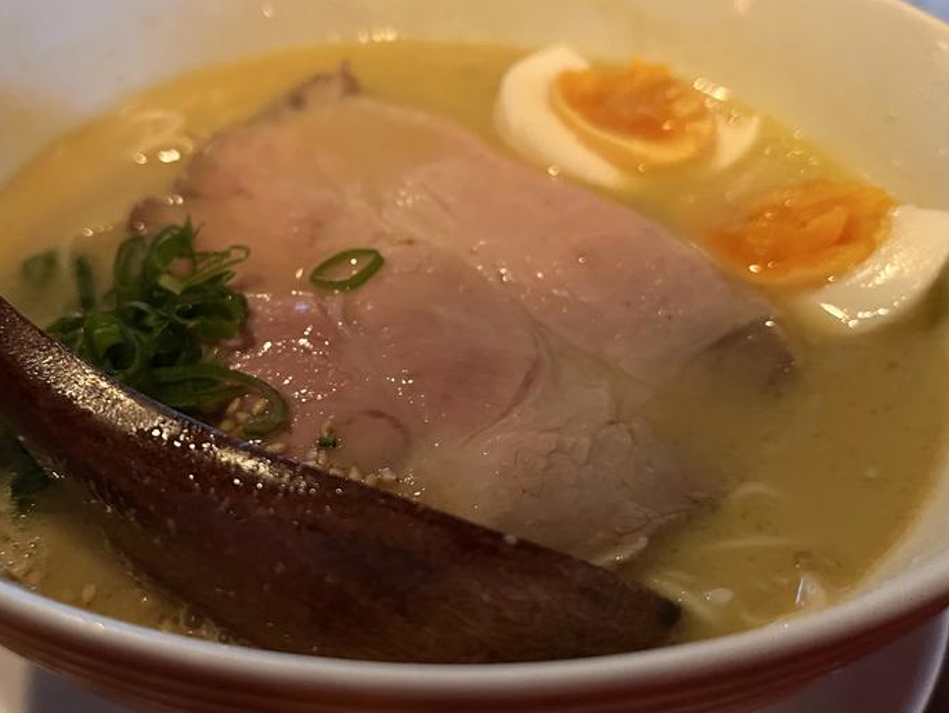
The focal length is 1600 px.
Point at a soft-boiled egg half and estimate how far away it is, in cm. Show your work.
Location: (614, 119)
Edges: (495, 103), (753, 141)
Size in the image = sqrt((753 - 495)^2 + (141 - 103)^2) = 261 px
Actual size ≈ 5.0 cm
Depth = focal length * actual size / size in the image = 1600 * 5.0 / 261 = 30.7 cm
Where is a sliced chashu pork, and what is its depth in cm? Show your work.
Location: (466, 317)
Edges: (195, 157), (699, 483)
Size in the image = sqrt((699 - 195)^2 + (483 - 157)^2) = 600 px
Actual size ≈ 9.9 cm
Depth = focal length * actual size / size in the image = 1600 * 9.9 / 600 = 26.4 cm
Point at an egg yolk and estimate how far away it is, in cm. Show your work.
Location: (807, 233)
Edges: (720, 256), (891, 208)
Size in the image = sqrt((891 - 720)^2 + (256 - 208)^2) = 178 px
Actual size ≈ 3.1 cm
Depth = focal length * actual size / size in the image = 1600 * 3.1 / 178 = 27.9 cm
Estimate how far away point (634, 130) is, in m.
0.306
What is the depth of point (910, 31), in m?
0.282
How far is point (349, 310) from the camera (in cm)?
26.4
